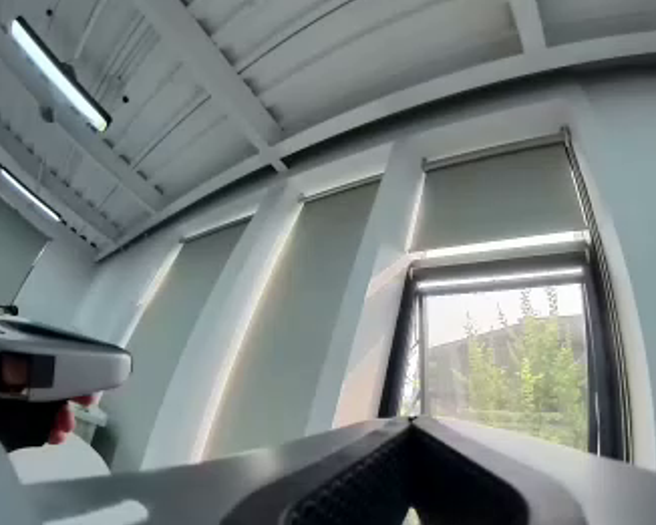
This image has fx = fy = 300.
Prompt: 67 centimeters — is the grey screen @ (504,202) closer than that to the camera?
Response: No.

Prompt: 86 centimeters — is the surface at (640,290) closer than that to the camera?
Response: Yes.

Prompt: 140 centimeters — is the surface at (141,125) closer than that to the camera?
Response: No.

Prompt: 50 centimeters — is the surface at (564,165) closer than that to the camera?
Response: No.

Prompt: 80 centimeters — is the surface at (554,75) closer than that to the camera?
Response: No.

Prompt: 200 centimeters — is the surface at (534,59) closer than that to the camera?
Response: Yes.

